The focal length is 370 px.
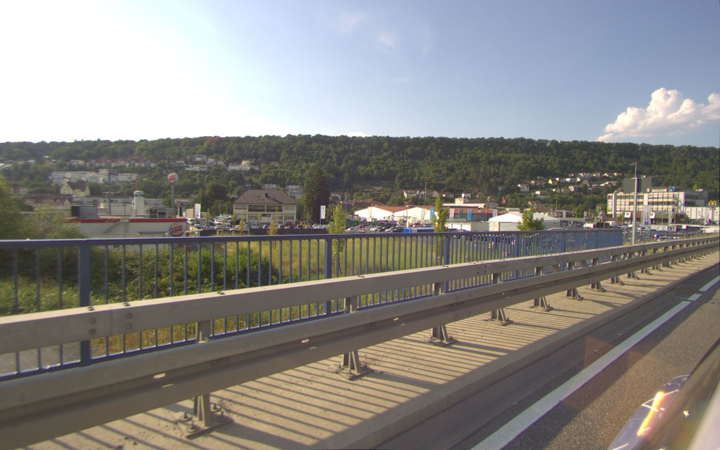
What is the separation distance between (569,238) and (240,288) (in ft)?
59.4

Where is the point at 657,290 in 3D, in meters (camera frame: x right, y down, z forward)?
(6.44, 1.42, 7.94)

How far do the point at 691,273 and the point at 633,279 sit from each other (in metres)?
3.19

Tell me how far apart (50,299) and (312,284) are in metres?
11.6

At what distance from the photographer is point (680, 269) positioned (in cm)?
1128

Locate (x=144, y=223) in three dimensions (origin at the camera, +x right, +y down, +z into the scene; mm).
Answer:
(-26983, 308, 47697)

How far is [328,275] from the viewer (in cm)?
2676

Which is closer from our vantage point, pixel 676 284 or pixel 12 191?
pixel 676 284

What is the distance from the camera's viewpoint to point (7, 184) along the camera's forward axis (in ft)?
83.6

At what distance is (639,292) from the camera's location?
761 cm

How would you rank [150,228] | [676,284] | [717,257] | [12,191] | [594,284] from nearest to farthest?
[594,284] < [676,284] < [717,257] < [12,191] < [150,228]

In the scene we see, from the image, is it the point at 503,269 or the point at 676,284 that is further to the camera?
the point at 676,284

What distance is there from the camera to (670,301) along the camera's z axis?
23.4ft

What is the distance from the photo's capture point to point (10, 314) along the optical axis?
15484 mm

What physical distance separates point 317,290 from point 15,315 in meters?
12.9

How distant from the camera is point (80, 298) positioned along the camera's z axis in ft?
55.1

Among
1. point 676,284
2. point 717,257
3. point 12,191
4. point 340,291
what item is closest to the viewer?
point 676,284

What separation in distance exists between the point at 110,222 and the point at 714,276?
53.6m

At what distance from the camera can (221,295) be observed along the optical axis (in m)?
21.3

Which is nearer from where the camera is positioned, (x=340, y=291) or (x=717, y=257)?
(x=717, y=257)

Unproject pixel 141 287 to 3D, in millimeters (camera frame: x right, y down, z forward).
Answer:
(-12898, 3868, 22464)

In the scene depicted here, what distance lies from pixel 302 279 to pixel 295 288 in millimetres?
1081

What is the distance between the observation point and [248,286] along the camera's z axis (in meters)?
22.1
